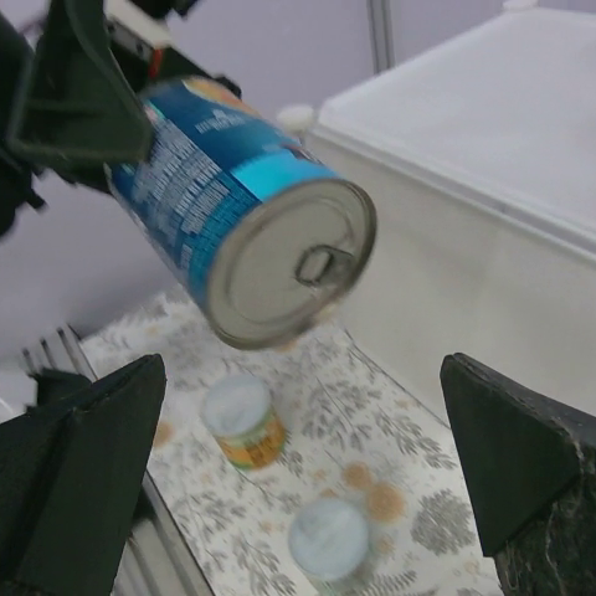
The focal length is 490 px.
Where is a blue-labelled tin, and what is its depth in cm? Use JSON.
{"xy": [267, 236], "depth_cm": 18.0}
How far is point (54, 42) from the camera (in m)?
0.237
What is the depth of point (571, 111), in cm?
37.3
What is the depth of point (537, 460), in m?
0.089
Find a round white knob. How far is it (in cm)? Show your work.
Location: (294, 118)
Endpoints: (277, 120), (314, 120)
Size in pixels = 314 - 277 = 37 px
Real size: about 3.3 cm
Distance = focal length * real size / size in pixels = 490 * 3.3 / 37 = 43.7 cm
